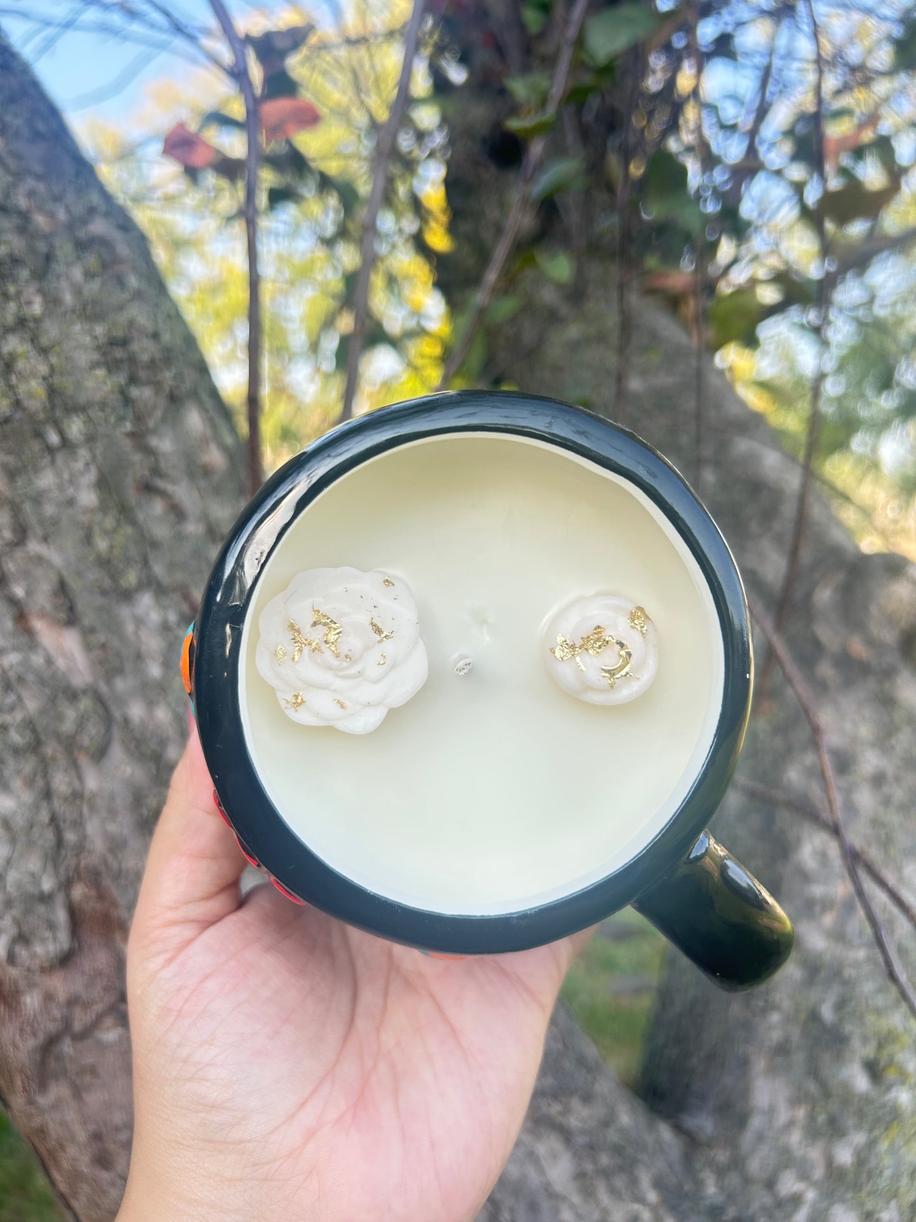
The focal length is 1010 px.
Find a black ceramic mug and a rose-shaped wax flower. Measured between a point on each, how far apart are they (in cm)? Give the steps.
Black ceramic mug: pixel (491, 704), depth ~ 19.3 cm
Rose-shaped wax flower: pixel (342, 648), depth ~ 17.8 cm
Gap across the image ~ 2.9 cm
Depth gap = 19.3 - 17.8 = 1.5 cm
Straight-line distance = sqrt(gap across the image**2 + depth gap**2) = sqrt(2.9**2 + 1.5**2) = 3.3 cm
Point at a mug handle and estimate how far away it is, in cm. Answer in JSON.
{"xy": [719, 917], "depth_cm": 19.5}
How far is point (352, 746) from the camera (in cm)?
18.9
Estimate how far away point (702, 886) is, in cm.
19.2
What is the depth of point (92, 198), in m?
0.24
